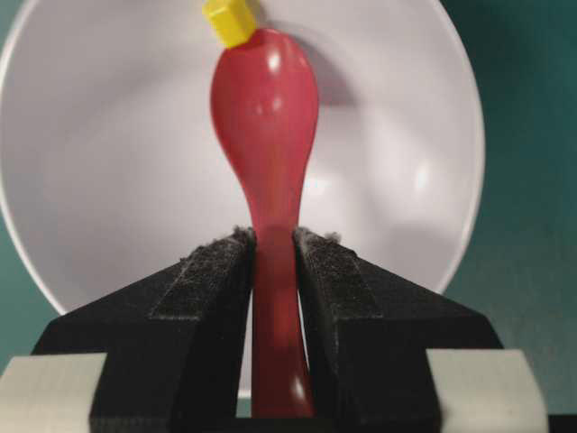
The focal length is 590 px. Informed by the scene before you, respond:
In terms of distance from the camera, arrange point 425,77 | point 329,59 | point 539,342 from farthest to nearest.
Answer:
point 539,342 > point 329,59 > point 425,77

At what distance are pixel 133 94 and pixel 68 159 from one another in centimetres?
3.5

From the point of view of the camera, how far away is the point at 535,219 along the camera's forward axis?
239 mm

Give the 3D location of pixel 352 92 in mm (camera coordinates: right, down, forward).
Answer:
(25, -49, 216)

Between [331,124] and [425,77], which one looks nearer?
[425,77]

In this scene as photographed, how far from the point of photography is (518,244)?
241mm

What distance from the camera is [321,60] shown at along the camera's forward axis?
218mm

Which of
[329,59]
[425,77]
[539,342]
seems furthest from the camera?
[539,342]

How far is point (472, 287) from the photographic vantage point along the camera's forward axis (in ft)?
0.807

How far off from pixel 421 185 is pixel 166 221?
0.098 m

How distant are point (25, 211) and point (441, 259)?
0.136 m

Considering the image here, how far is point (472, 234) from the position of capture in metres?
0.242

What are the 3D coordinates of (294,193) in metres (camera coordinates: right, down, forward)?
(0.003, -0.009, 0.172)

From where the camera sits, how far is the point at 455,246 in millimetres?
179

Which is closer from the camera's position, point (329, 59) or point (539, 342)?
point (329, 59)

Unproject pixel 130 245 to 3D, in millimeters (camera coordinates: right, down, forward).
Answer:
(-58, 8, 220)

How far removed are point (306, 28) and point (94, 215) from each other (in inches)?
4.05

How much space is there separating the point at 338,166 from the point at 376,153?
1.6 centimetres

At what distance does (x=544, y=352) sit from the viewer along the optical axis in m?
0.248

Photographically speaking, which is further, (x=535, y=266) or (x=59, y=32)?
(x=535, y=266)

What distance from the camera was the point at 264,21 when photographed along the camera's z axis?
212 mm

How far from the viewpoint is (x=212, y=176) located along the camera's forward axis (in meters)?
0.234

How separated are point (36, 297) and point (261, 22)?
0.161 meters
